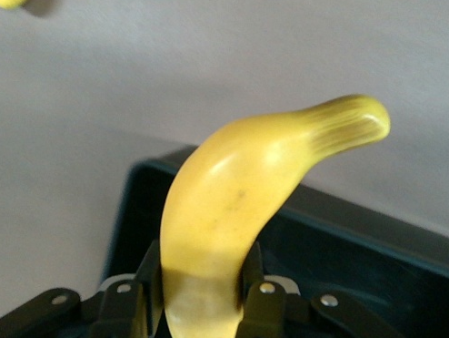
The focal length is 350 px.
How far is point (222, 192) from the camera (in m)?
0.121
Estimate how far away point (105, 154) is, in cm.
34.1
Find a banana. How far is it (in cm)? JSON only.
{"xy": [230, 186], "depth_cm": 12.0}
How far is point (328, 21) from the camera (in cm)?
28.6
